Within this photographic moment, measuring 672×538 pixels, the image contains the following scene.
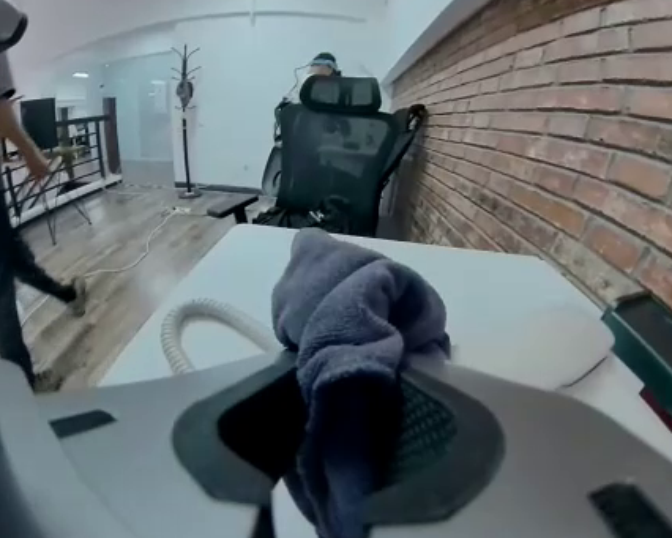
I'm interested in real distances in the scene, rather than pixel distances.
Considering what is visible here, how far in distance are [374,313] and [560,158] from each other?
0.559 metres

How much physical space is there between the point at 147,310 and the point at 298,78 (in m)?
2.559

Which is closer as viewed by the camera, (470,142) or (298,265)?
(298,265)

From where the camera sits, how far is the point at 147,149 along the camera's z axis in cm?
250.3

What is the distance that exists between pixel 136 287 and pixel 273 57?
256.8 centimetres

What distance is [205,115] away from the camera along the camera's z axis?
7.363ft

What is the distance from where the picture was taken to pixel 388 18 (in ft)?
4.760

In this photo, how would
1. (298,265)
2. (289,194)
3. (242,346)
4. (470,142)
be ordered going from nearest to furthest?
(298,265), (242,346), (470,142), (289,194)

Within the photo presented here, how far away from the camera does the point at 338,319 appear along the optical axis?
9.0 centimetres

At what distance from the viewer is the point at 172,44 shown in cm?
175.5

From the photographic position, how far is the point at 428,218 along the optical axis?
105.8cm

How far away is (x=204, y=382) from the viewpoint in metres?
0.073

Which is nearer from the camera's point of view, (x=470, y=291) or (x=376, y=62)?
(x=470, y=291)

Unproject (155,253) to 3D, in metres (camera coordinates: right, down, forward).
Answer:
(-1.362, -0.078, 1.562)

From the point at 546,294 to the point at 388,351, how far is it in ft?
1.259

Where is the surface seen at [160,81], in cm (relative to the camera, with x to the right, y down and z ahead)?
(-225.6, -224.5, 202.1)

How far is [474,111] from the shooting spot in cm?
64.8

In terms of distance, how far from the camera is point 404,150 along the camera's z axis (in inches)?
42.02

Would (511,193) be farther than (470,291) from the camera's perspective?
Yes

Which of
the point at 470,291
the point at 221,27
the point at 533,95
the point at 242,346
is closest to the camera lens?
the point at 242,346

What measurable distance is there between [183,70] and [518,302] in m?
3.365

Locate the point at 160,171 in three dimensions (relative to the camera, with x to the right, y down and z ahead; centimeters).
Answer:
(-245.1, -126.4, 268.2)

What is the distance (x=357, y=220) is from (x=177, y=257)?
54.34 inches
